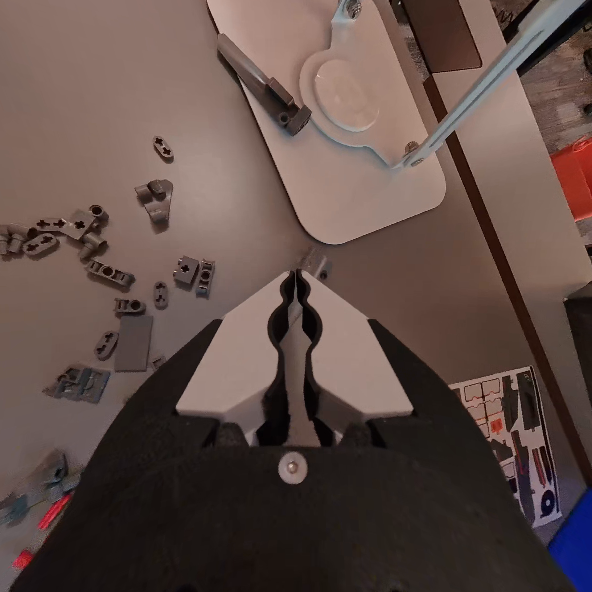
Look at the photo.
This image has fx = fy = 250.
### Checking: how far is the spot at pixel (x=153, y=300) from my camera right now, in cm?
15 centimeters from the camera.

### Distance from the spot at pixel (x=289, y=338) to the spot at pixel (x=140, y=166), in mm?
Close to 151 millimeters.

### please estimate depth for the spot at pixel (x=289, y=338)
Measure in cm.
Around 18 centimeters.

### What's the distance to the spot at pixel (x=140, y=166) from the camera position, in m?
Roughly 0.16 meters.

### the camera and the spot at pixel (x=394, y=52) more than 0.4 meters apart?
No.

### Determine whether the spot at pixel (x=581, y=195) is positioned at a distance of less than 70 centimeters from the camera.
No.

